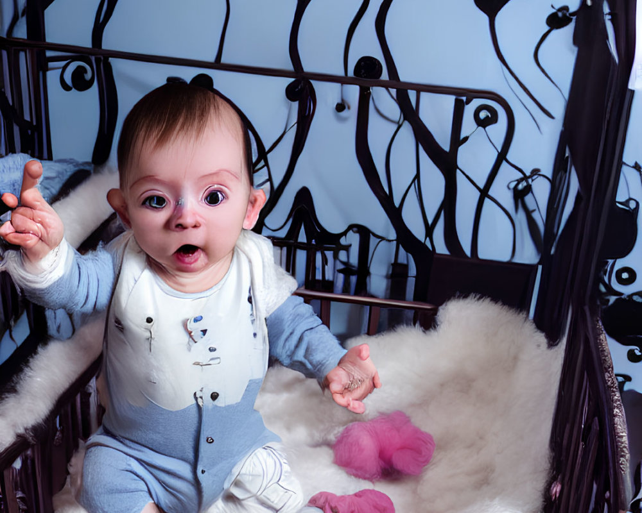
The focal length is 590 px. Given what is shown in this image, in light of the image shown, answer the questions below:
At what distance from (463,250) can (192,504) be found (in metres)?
0.46

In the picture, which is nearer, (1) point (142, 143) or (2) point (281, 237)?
(1) point (142, 143)

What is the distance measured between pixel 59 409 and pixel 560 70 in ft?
2.25

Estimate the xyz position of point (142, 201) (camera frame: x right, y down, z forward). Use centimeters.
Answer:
(-17, -5, 55)

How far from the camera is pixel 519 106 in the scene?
2.38 feet

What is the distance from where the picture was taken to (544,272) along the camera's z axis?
31.1 inches

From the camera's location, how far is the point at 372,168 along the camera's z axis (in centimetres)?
75

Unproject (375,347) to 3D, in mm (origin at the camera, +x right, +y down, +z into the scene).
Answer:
(73, 123, 800)

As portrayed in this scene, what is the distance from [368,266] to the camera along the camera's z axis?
2.61ft

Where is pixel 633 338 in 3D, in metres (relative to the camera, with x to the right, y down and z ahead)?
(0.36, 0.09, 0.68)

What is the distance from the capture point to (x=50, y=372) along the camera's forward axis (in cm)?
66

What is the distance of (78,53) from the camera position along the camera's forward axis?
677 mm

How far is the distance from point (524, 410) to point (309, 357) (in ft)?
0.93

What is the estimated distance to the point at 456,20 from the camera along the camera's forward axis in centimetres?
68

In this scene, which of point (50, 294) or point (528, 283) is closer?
point (50, 294)

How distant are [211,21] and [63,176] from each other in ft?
0.80

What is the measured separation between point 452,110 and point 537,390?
1.19 ft

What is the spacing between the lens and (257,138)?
0.72 meters

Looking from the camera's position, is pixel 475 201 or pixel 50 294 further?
pixel 475 201

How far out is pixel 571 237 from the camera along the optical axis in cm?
75

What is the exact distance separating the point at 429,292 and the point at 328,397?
0.20 metres
